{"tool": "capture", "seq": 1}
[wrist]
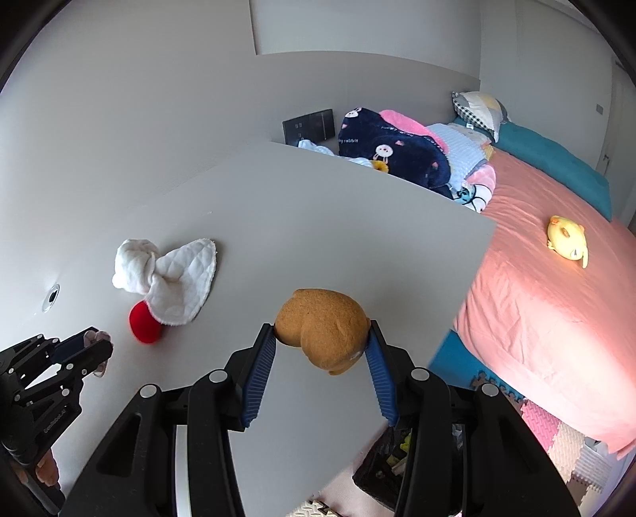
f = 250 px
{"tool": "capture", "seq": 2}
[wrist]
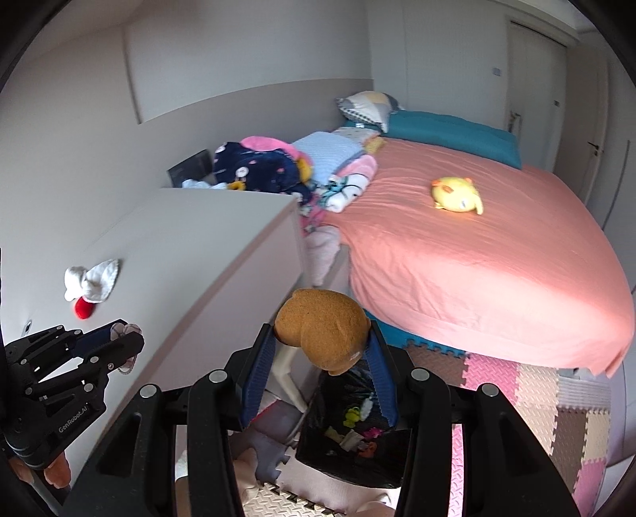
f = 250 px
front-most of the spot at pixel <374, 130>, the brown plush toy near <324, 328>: The brown plush toy near <324, 328>
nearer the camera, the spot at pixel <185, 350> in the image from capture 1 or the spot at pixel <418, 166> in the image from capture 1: The spot at pixel <185, 350> in the image from capture 1
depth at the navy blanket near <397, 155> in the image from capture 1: 0.49 m
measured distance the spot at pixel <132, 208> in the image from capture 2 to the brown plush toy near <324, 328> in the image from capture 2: 0.72 m
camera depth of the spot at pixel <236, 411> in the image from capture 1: 0.07 m
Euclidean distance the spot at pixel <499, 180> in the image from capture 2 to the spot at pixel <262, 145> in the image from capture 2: 1.27 m
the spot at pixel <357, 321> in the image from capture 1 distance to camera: 0.10 m
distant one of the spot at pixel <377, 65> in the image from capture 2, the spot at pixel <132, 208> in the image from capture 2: The spot at pixel <377, 65> in the image from capture 2
